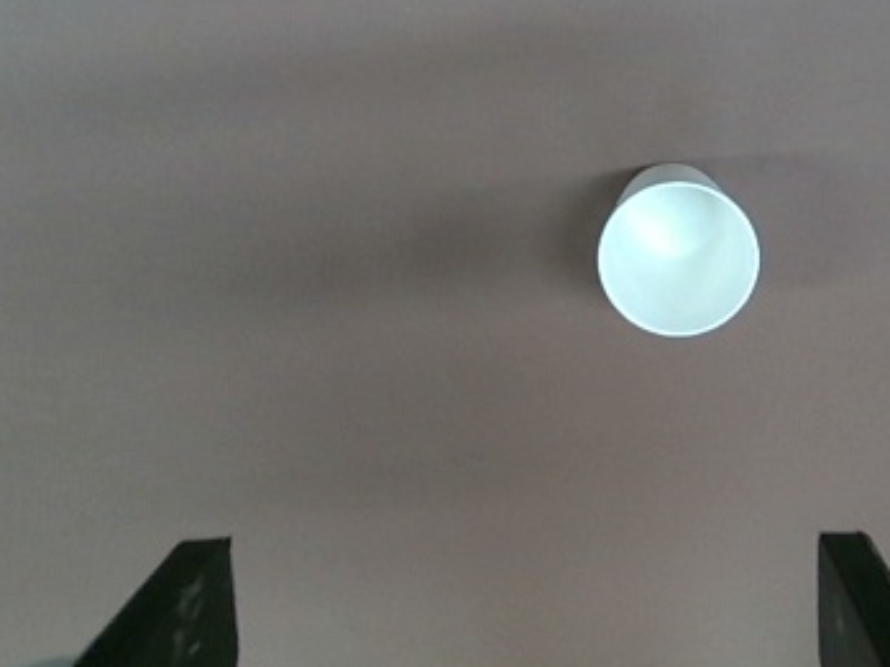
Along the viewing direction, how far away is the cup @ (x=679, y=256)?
51.8 centimetres or so.
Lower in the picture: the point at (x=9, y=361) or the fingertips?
The fingertips are lower in the picture.
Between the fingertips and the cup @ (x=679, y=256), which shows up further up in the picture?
In the picture, the cup @ (x=679, y=256) appears further up.
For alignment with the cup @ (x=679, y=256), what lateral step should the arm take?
Probably 6.0 centimetres to the right.
